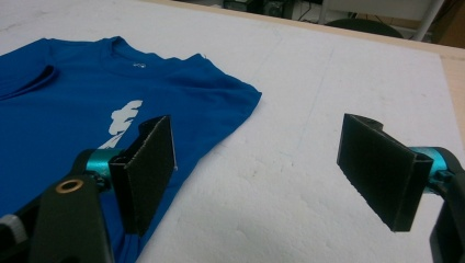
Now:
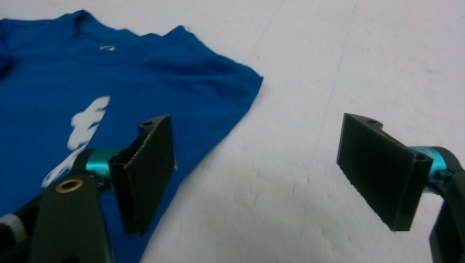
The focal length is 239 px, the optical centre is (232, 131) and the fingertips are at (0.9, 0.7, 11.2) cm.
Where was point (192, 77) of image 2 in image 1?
[207, 89]
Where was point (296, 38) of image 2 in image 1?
[287, 69]
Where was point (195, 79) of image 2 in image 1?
[209, 91]
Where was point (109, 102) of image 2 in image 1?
[141, 104]
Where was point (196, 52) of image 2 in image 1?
[211, 72]
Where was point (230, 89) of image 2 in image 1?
[236, 99]
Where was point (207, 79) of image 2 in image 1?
[218, 92]
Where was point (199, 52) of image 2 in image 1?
[212, 72]
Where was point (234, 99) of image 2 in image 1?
[239, 107]
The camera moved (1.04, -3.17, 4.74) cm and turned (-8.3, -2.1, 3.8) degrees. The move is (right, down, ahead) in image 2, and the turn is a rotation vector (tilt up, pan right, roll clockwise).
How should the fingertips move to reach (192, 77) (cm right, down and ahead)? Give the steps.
Match in image 1: (207, 89)
Lens distortion: small
Corrected for the turn = (207, 89) rotated by (8.3, 2.1, -3.8) degrees = (211, 54)
Disparity in y = 54 - 77 = -23 px
Pixels from centre = 54 - 131 = -77 px
Depth = (focal length * move down - pixels from centre * move ahead) / disparity = (239 * (-3.17) - (-77) * 4.74) / (-23) = (-757.63 - (-364.98)) / (-23) = -392.65 / (-23) = 17.1 cm
Right of the camera = (x - centre x) * depth / focal length = (192 - 232) * 17.1 / 239 = -2.9 cm
Down from the camera = (y - centre y) * depth / focal length = (77 - 131) * 17.1 / 239 = -3.9 cm
From the fingertips = (right, down, depth) - fingertips = (-2.9, -3.9, 17.1) - (0.9, 0.7, 11.2) = (-3.8, -4.6, 5.9) cm
Between the fingers? no
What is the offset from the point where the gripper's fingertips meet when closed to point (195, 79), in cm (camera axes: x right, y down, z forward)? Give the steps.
Match in image 1: (209, 91)
Lens distortion: small
Corrected for the turn = (209, 91) rotated by (8.3, 2.1, -3.8) degrees = (213, 56)
Disparity in y = 56 - 79 = -23 px
Pixels from centre = 56 - 131 = -75 px
Depth = (focal length * move down - pixels from centre * move ahead) / disparity = (239 * (-3.17) - (-75) * 4.74) / (-23) = (-757.63 - (-355.5)) / (-23) = -402.13 / (-23) = 17.5 cm
Right of the camera = (x - centre x) * depth / focal length = (195 - 232) * 17.5 / 239 = -2.7 cm
Down from the camera = (y - centre y) * depth / focal length = (79 - 131) * 17.5 / 239 = -3.8 cm
From the fingertips = (right, down, depth) - fingertips = (-2.7, -3.8, 17.5) - (0.9, 0.7, 11.2) = (-3.6, -4.5, 6.3) cm
Between the fingers? no
